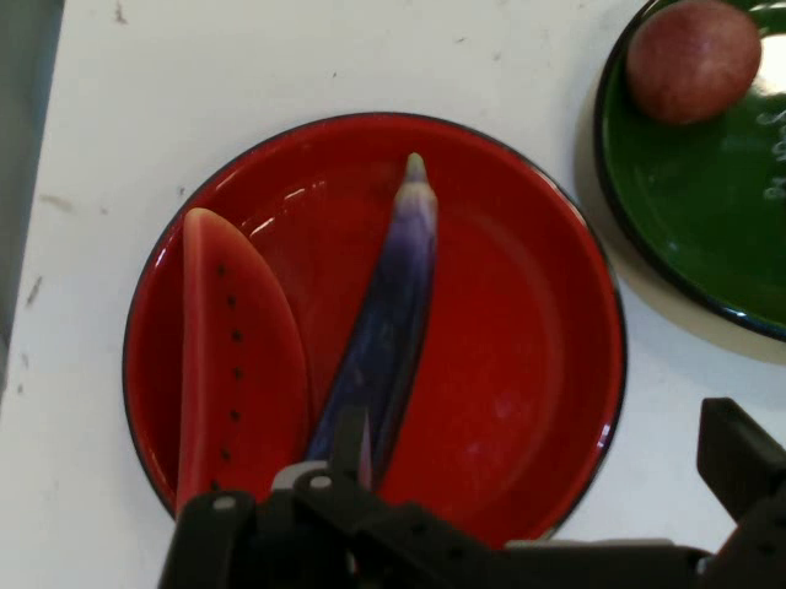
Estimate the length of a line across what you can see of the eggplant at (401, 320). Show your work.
Actual size: about 3.4 cm
Edges: (361, 306), (426, 329)
Apparent size = sqrt((426 - 361)^2 + (329 - 306)^2) = 69 px
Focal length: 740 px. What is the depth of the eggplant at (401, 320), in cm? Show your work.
Depth = focal length * actual size / apparent size = 740 * 3.4 / 69 = 36.5 cm
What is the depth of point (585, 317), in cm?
36.3
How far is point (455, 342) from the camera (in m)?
0.384
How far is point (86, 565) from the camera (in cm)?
37.4
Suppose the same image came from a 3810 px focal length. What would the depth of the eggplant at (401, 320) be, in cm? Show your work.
Depth = focal length * actual size / apparent size = 3810 * 3.4 / 69 = 187.7 cm
